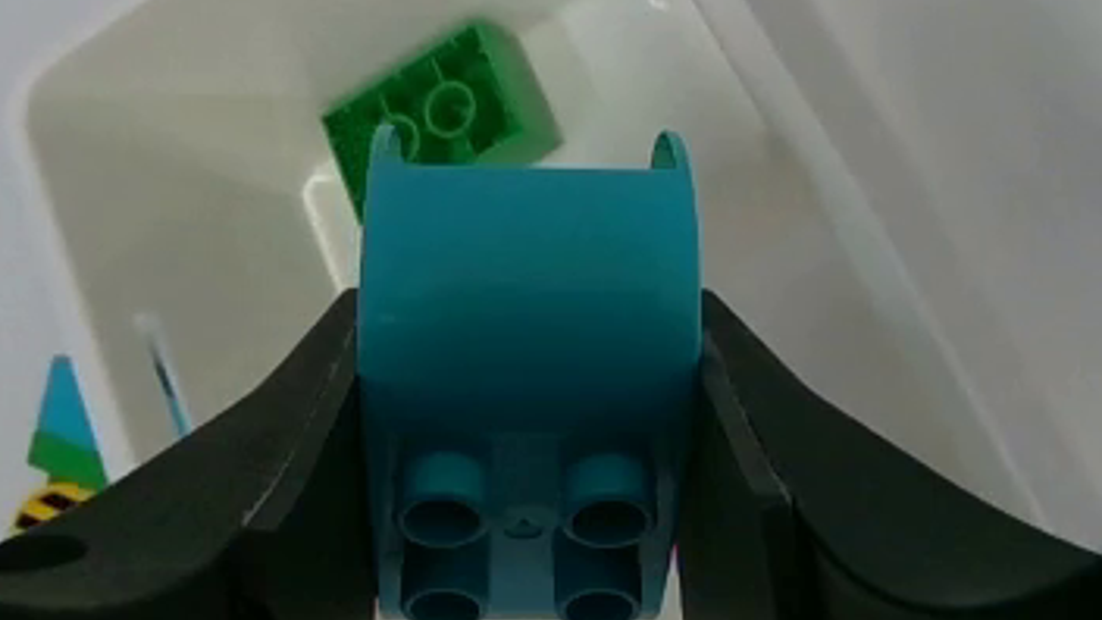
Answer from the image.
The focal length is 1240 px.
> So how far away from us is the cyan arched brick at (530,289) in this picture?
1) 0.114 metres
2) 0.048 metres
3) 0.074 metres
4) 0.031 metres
1) 0.114 metres
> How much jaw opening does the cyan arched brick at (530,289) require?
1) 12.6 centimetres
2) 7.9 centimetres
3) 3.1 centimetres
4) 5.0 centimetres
3) 3.1 centimetres
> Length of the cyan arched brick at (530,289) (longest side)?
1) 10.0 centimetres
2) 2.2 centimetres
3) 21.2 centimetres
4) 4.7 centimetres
4) 4.7 centimetres
